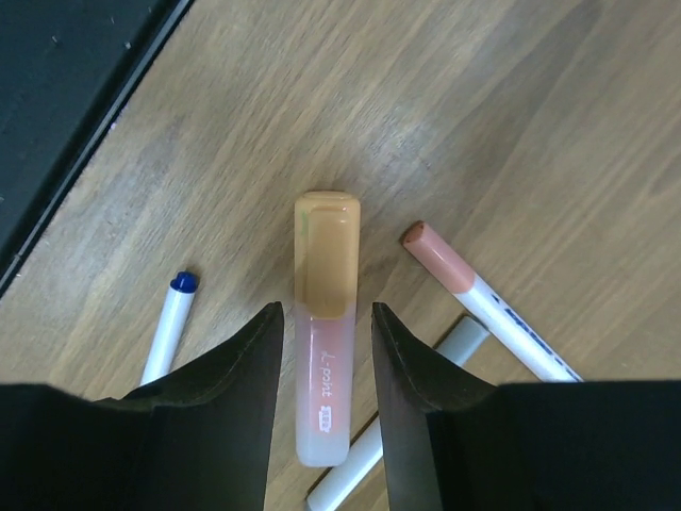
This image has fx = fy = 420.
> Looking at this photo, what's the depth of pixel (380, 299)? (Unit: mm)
Estimated at 173 millimeters.
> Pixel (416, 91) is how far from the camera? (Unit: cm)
The camera is 14.9 centimeters from pixel (416, 91).
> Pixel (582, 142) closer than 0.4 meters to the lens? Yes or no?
yes
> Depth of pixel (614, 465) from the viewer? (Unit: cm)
Depth: 3.0 centimeters.
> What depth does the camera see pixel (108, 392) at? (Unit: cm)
About 17.5 centimeters from the camera.
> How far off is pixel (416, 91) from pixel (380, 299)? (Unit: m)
Approximately 0.081 meters.
